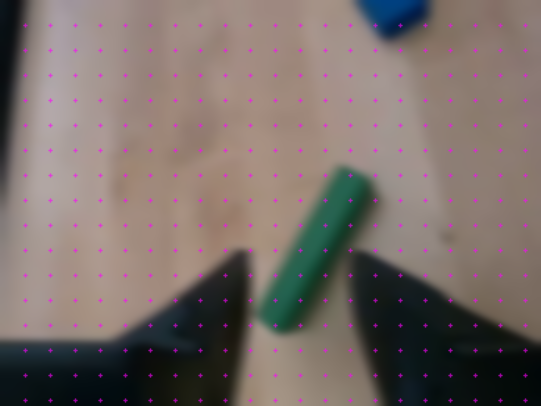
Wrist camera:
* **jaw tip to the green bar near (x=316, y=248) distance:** 4.2 cm
